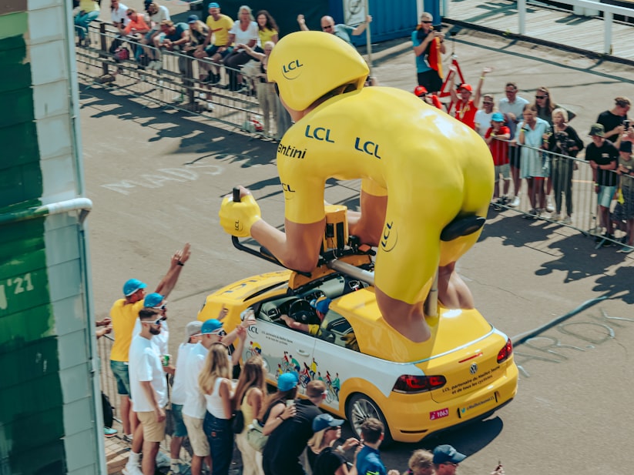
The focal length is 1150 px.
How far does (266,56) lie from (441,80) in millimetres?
3276

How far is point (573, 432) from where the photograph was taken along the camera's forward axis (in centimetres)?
1188

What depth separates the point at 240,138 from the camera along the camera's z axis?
2152 centimetres

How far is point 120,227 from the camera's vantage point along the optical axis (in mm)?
17876

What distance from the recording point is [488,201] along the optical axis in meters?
11.5

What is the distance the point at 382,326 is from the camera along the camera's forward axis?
448 inches

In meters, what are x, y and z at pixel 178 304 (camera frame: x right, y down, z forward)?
(-1.84, 0.89, 15.24)

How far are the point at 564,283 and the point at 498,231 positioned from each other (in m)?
2.01

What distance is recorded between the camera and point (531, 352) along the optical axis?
44.4ft

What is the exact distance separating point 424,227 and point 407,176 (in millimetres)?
518

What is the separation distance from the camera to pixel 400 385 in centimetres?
1113

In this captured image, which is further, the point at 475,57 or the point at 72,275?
the point at 475,57

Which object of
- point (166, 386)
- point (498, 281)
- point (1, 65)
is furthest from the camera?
point (498, 281)

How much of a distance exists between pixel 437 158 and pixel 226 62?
1214 centimetres

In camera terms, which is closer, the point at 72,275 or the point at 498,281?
the point at 72,275

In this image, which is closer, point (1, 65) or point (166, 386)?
point (1, 65)

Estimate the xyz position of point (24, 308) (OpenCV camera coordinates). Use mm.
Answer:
(-2182, 528, 8570)

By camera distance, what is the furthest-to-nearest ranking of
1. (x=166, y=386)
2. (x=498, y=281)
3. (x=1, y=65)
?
(x=498, y=281) → (x=166, y=386) → (x=1, y=65)

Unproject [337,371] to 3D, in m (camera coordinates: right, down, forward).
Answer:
(0.21, 1.36, 11.68)

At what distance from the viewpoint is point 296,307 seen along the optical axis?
12374 mm

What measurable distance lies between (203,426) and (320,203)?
9.44 ft

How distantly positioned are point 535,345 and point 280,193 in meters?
6.21

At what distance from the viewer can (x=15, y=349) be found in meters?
8.59
